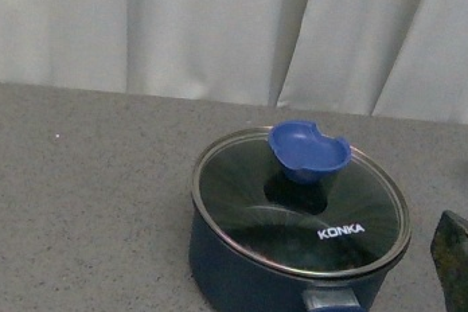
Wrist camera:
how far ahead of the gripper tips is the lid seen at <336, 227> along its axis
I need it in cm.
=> It's 23.1 centimeters.
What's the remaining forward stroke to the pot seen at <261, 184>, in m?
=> Around 0.277 meters forward.
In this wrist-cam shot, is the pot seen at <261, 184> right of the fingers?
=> Yes
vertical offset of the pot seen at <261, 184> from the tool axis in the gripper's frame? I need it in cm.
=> For the arm to point straight at the pot seen at <261, 184>, its up/down shift in the gripper frame is 19.1 centimeters down.
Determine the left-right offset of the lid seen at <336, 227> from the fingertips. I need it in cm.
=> For the lid seen at <336, 227>: 12.6 centimeters to the right.
